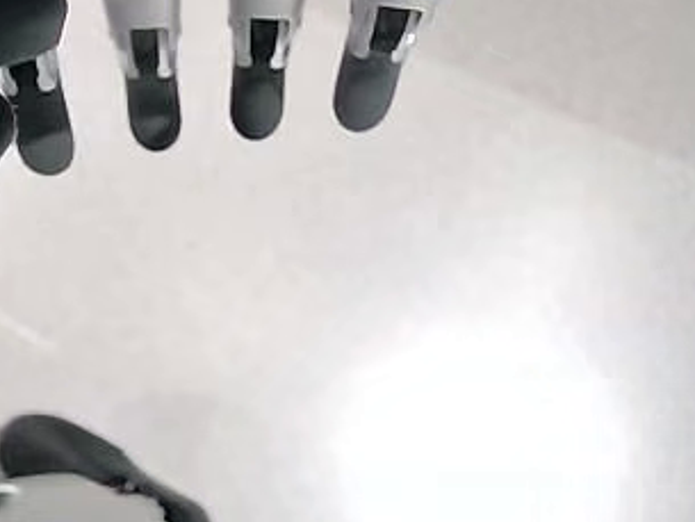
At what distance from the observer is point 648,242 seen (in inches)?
25.58

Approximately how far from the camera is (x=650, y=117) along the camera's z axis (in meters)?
0.658

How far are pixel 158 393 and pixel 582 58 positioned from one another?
463 millimetres

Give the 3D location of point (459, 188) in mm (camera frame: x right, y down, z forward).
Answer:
(91, -62, 625)

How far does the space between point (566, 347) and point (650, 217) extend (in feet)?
0.433

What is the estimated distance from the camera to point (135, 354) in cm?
57.0

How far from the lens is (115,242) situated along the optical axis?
575mm

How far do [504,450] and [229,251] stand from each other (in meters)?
0.277

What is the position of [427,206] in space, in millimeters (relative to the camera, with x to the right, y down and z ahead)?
(65, -46, 619)

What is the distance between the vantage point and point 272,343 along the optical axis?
23.17 inches

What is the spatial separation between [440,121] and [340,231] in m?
0.129

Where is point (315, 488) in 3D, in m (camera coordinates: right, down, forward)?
(-0.028, 0.186, 0.585)

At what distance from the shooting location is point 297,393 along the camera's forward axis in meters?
0.589

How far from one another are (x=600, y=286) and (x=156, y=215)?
377 millimetres

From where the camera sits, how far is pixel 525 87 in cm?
64.3

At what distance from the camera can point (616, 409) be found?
634mm

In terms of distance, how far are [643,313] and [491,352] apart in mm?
131

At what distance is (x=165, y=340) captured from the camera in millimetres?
575
